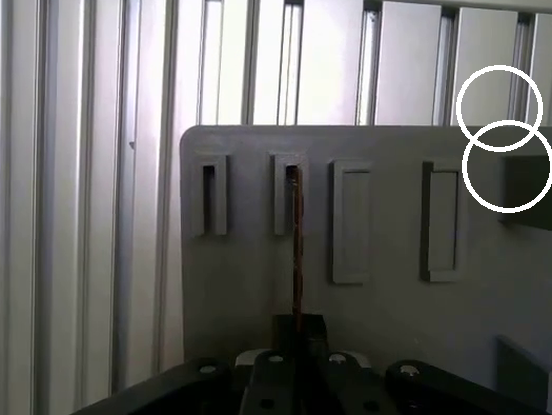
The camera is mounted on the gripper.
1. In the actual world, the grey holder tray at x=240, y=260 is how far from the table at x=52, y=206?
97 mm
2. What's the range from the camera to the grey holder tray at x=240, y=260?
203 mm
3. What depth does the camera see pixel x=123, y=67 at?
200 mm
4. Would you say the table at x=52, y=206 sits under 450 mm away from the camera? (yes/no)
yes
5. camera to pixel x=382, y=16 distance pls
205 mm
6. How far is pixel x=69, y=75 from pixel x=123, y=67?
26 mm
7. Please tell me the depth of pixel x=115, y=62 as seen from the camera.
198 mm
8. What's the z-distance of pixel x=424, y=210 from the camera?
204 mm
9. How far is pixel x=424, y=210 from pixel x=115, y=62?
166 mm
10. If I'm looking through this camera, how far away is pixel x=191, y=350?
206 mm
